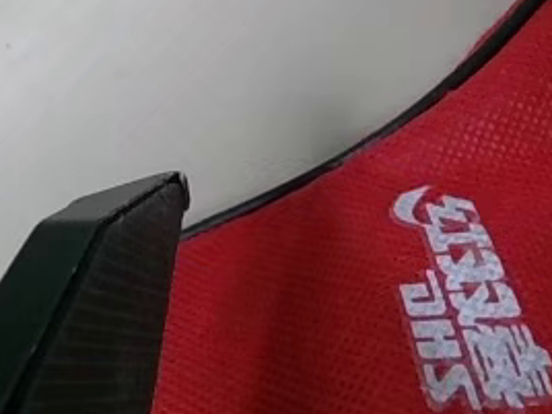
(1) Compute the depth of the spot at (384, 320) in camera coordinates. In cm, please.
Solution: The spot at (384, 320) appears at a camera distance of 11 cm.
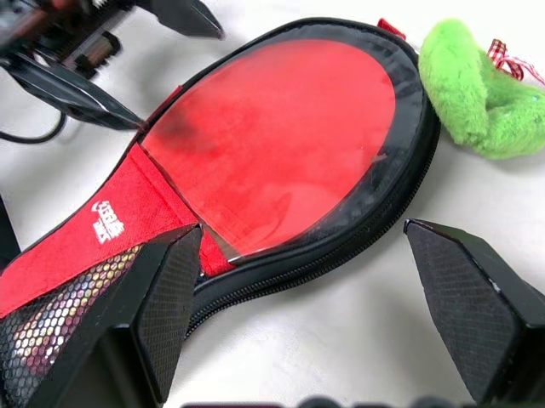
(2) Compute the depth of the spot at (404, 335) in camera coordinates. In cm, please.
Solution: The spot at (404, 335) appears at a camera distance of 13 cm.
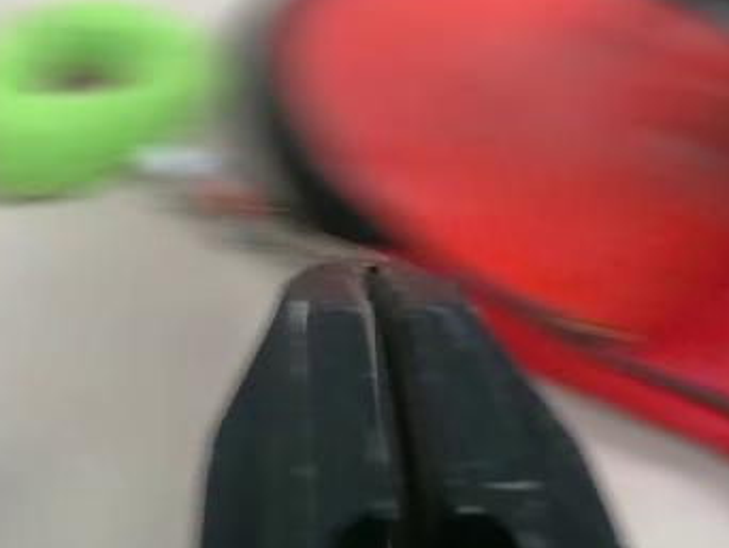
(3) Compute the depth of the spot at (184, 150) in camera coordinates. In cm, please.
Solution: The spot at (184, 150) appears at a camera distance of 21 cm.
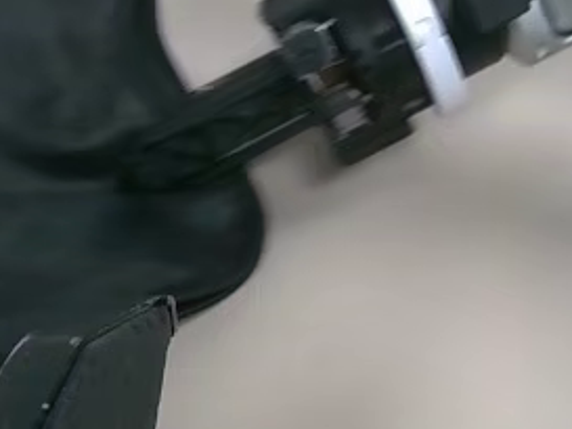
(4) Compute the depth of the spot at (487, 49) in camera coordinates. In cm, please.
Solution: The spot at (487, 49) appears at a camera distance of 25 cm.
